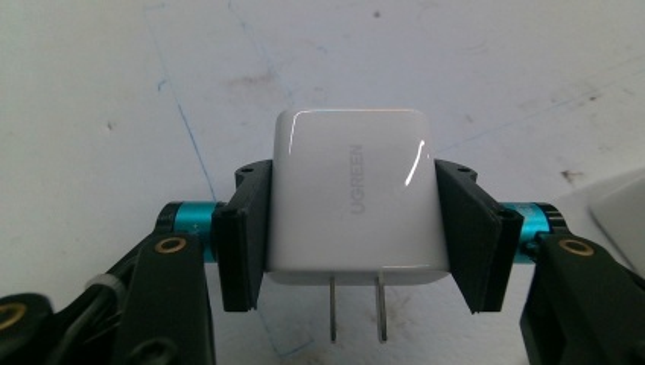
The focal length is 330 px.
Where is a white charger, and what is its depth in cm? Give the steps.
Pixel: (356, 227)
Opposite edges: (270, 225), (441, 225)
Span in pixels = 441 − 270 = 171 px
True span ≈ 4.8 cm
Depth = focal length × true span / span in pixels = 330 × 4.8 / 171 = 9.3 cm
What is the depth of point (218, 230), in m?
0.07
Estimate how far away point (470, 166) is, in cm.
17.0
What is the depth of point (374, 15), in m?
0.23
